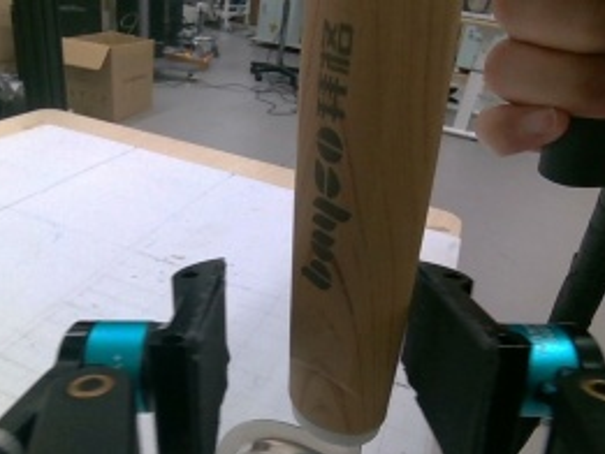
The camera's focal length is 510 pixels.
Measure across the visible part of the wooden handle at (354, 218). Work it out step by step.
True size ~ 2.1 cm
Edge pixels: (295, 215), (422, 223)
Apparent size = sqrt((422 - 295)**2 + (223 - 215)**2) = 127 px
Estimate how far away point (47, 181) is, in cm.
48.1
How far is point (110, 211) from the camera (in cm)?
44.7
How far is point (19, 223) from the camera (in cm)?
40.9
